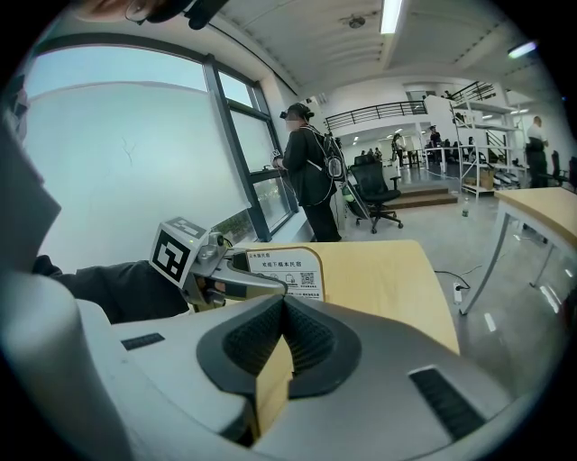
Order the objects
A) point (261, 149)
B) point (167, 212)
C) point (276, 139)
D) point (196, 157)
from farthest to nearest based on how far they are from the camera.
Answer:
point (276, 139), point (261, 149), point (196, 157), point (167, 212)

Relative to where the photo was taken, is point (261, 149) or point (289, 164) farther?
point (261, 149)

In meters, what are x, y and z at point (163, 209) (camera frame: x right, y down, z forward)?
(-0.727, -0.133, 0.658)

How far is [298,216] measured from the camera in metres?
1.86

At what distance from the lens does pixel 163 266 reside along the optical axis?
0.466 feet

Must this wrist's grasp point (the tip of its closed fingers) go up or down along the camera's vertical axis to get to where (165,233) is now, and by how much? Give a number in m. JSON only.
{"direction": "up", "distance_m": 0.050}

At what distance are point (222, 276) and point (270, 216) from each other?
1557 millimetres

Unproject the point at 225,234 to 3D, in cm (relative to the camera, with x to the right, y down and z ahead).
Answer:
(-49.6, 2.7, 110.2)

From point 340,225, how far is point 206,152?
5.894 feet

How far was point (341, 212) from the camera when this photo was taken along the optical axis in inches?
70.94

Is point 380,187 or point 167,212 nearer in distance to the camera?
point 167,212

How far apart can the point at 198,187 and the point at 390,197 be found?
197.9 centimetres

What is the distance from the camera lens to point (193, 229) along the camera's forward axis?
182mm

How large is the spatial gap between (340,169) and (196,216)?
3.671 ft

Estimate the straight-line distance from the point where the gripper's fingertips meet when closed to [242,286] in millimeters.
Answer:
73

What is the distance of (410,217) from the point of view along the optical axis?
1.56 m

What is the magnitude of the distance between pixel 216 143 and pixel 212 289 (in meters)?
1.28

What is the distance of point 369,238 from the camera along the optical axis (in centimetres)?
150.2

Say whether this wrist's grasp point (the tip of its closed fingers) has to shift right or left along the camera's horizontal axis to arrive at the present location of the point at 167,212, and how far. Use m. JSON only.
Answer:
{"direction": "left", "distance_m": 0.707}

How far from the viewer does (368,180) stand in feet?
5.96

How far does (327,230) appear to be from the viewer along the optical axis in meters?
1.20

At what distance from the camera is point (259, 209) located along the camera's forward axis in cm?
129.1

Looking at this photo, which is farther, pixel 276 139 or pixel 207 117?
pixel 276 139

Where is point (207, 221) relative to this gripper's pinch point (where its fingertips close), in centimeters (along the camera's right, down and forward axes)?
(-56.0, -12.3, 82.6)

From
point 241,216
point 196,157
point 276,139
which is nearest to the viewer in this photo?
point 196,157

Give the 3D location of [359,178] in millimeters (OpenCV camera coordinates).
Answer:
(1157, -816, 1875)

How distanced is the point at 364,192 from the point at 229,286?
221.6 centimetres
